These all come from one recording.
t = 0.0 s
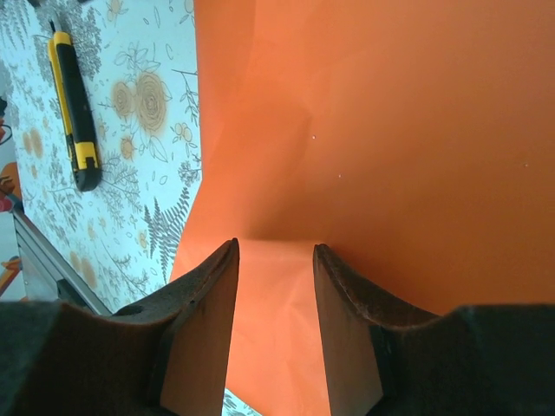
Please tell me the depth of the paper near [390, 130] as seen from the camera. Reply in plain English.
Looks like 0.126 m.
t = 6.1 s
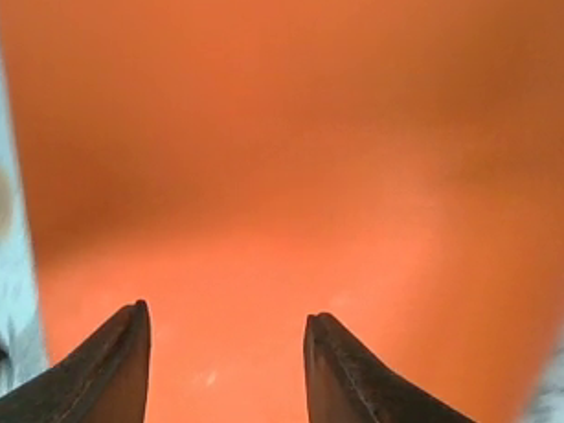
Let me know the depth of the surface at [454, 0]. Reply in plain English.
Roughly 0.233 m.
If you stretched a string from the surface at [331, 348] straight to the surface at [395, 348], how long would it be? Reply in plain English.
~0.147 m
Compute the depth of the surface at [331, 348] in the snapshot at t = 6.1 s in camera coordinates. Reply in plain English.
Close to 0.118 m.
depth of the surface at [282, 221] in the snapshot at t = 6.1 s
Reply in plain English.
The surface at [282, 221] in the snapshot at t = 6.1 s sits about 0.284 m away.
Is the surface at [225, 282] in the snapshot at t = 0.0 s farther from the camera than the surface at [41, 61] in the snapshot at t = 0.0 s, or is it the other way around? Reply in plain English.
Farther: the surface at [41, 61] in the snapshot at t = 0.0 s
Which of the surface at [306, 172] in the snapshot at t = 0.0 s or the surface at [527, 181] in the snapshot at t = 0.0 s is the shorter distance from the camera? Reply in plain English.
The surface at [527, 181] in the snapshot at t = 0.0 s is the nearer one.
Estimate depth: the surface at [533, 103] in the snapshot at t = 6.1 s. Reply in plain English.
I'd estimate 0.226 m.
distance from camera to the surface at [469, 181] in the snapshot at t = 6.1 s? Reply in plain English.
Maybe 0.239 m.
